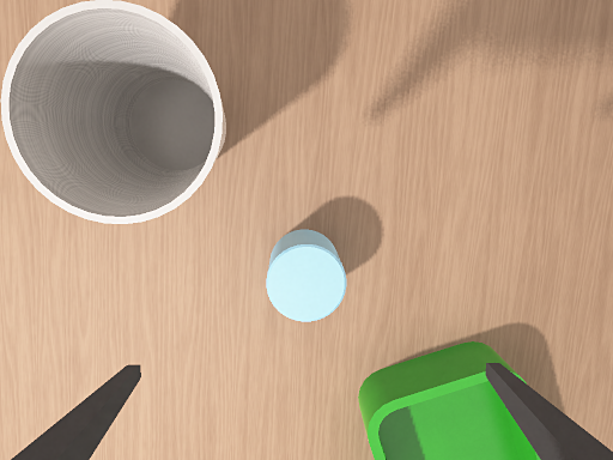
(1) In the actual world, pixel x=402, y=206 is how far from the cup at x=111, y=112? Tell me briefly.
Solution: The distance from pixel x=402, y=206 to the cup at x=111, y=112 is 18.0 cm.
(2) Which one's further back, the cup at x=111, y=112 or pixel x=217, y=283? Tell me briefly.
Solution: Of the cup at x=111, y=112 and pixel x=217, y=283, the camera is farther from pixel x=217, y=283.
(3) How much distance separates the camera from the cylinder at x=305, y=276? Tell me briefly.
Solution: In this image, the depth of the cylinder at x=305, y=276 is roughly 26.6 cm.
